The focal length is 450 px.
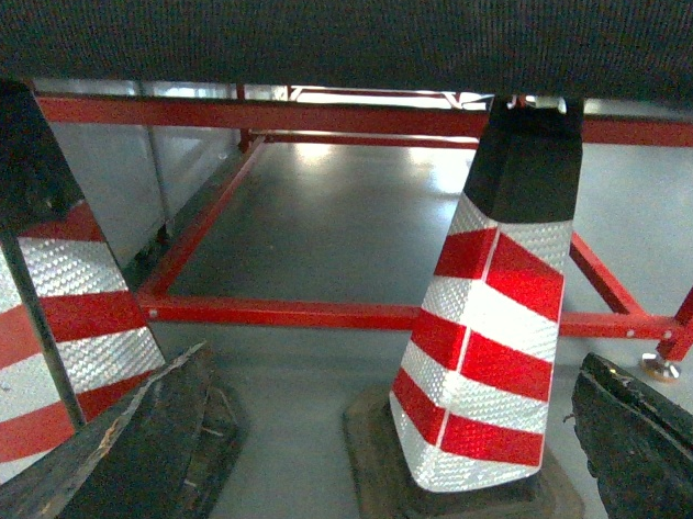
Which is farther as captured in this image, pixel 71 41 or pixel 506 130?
pixel 506 130

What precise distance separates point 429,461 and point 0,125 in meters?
0.64

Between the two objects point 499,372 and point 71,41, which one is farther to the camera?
point 499,372

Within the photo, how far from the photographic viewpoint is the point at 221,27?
0.13 m

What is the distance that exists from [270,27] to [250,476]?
788 millimetres

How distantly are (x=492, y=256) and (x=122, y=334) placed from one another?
0.48 metres

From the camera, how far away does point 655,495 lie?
0.239ft

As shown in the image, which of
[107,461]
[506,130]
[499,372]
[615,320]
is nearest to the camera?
[107,461]

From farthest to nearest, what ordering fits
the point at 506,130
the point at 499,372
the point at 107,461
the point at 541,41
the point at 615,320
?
1. the point at 615,320
2. the point at 499,372
3. the point at 506,130
4. the point at 541,41
5. the point at 107,461

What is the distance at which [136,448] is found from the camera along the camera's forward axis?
73 millimetres

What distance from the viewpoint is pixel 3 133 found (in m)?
0.43

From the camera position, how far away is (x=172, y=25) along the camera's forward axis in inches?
5.28

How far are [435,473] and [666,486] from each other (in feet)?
2.05

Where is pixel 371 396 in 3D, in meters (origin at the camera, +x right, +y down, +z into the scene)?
(0.052, 0.280, 0.894)

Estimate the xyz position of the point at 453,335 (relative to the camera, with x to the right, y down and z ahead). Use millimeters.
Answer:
(136, 97, 561)

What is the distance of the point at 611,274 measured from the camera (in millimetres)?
1098

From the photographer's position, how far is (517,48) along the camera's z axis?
0.13 metres

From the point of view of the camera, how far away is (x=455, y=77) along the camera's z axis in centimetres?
13.8

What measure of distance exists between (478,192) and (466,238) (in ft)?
0.19

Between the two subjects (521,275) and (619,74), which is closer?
(619,74)

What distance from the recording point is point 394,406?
75.5 centimetres

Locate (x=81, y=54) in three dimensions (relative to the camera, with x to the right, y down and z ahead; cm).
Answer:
(-8.3, -6.5, 14.3)

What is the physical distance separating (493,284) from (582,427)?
431 millimetres
